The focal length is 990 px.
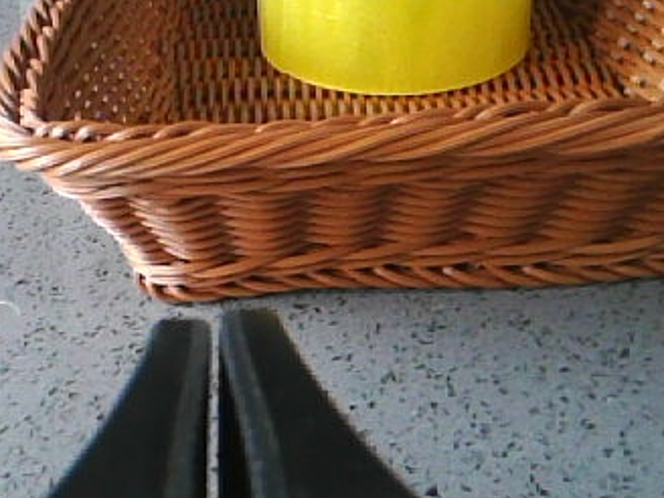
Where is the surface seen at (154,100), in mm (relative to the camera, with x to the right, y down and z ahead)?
(-67, -56, 370)

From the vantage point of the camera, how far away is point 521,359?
0.28 metres

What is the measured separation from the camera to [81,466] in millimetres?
80

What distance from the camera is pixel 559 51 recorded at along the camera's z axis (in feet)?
1.34

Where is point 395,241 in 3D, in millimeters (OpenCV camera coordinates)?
(18, -2, 284)

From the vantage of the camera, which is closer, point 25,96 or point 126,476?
point 126,476

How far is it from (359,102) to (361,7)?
0.128ft

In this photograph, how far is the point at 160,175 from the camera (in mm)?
239

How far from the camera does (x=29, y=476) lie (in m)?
0.24

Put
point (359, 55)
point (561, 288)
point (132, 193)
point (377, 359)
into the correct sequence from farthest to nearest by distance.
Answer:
point (359, 55)
point (561, 288)
point (377, 359)
point (132, 193)

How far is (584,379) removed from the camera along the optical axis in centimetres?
27.0

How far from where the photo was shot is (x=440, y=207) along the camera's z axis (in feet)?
0.88

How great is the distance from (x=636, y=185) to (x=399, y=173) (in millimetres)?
63

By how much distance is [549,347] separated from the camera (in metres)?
0.28

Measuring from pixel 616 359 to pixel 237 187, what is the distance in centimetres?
11.0

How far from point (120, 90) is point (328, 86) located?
0.09m

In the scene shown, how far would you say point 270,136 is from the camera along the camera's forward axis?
9.42 inches

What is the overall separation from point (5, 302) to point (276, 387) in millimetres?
227

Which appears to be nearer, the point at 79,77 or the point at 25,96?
the point at 25,96

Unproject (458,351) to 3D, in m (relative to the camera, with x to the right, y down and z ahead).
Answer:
(0.034, 0.027, 0.280)

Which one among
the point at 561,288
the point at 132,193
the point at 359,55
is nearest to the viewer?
the point at 132,193

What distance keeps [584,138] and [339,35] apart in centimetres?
14.9

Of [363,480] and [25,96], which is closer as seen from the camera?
[363,480]
